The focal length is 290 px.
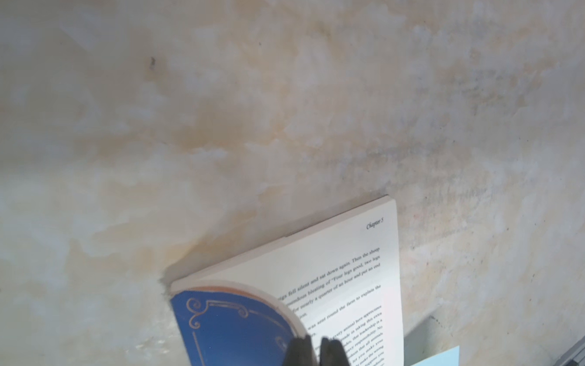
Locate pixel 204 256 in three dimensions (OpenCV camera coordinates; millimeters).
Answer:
(-44, 35, 151)

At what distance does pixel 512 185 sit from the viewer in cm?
27.6

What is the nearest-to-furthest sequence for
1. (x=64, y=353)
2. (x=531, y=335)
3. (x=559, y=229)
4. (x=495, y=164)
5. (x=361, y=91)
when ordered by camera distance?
(x=64, y=353)
(x=361, y=91)
(x=495, y=164)
(x=559, y=229)
(x=531, y=335)

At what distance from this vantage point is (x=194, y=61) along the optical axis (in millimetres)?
124

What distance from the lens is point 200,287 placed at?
15.2 centimetres

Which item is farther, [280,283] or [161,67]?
[280,283]

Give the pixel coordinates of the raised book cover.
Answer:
(231, 347)

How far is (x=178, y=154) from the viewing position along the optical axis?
13.2cm

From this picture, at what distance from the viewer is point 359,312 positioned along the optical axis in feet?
0.711

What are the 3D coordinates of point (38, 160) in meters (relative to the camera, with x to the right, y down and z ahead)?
(-0.093, -0.008, 0.110)

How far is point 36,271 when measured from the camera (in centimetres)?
12.0

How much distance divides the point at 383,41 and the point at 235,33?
3.45 inches

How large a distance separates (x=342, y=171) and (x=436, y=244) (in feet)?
0.401

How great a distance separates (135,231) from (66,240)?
2.5 cm

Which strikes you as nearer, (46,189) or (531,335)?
(46,189)

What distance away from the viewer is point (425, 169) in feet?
0.694

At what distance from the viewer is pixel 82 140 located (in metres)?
0.114

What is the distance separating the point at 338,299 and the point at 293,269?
47 millimetres
